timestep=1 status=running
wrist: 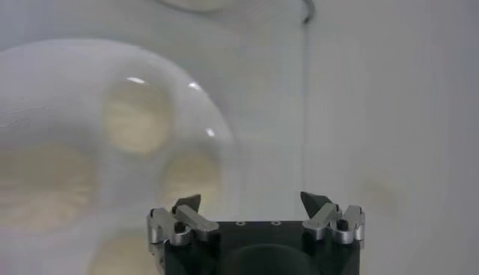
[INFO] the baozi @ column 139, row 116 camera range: 30.4 cm
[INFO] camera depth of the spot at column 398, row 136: 37.9 cm
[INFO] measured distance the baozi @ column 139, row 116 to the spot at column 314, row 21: 44.4 cm
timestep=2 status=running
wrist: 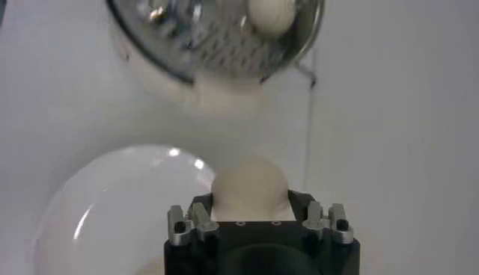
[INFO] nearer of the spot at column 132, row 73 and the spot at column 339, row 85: The spot at column 132, row 73
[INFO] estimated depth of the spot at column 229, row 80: 30.8 cm
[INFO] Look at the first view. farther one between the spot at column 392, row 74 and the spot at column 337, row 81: The spot at column 337, row 81
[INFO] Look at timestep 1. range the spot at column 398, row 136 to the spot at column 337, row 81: 15.9 cm
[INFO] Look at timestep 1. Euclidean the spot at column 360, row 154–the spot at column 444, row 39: 20.6 cm
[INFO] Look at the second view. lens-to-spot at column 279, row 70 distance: 32.7 cm
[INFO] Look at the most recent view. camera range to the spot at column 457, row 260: 33.6 cm
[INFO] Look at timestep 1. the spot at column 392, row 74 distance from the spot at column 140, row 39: 38.5 cm
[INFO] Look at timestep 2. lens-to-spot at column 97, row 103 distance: 41.5 cm
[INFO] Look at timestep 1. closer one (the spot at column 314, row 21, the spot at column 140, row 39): The spot at column 140, row 39
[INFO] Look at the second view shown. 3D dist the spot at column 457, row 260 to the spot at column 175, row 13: 50.6 cm
